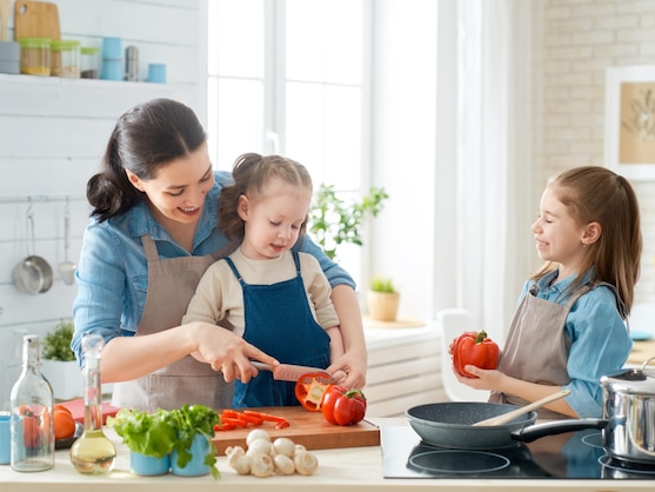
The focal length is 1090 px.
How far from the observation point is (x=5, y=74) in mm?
4004

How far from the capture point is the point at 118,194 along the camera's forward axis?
9.20 ft

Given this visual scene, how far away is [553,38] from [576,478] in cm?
491

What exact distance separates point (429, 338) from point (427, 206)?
31.0 inches

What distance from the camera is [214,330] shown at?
2484 mm

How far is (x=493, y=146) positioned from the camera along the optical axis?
20.6 feet

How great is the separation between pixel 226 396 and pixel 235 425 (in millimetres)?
473

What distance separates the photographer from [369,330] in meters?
5.79

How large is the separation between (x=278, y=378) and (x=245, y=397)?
0.85 ft

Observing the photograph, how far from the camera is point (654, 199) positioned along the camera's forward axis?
629 cm

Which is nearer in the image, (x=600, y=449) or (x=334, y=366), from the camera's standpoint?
(x=600, y=449)

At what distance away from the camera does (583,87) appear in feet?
21.5

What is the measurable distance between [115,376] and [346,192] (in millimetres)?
3742

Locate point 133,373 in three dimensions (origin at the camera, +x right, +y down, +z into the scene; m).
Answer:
(-0.47, 0.31, 2.64)

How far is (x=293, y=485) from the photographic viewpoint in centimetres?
212

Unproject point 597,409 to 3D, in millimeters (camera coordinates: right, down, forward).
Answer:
(649, 391, 2616)

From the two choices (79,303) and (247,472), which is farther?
(79,303)

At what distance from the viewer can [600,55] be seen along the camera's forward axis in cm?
648

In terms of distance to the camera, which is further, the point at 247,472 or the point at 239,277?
the point at 239,277

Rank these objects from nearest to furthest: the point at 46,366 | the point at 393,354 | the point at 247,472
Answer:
the point at 247,472 → the point at 46,366 → the point at 393,354

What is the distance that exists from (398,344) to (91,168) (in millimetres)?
1935

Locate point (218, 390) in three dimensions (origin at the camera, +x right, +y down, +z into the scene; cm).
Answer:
(-29, 38, 288)

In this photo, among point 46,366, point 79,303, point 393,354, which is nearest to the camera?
point 79,303
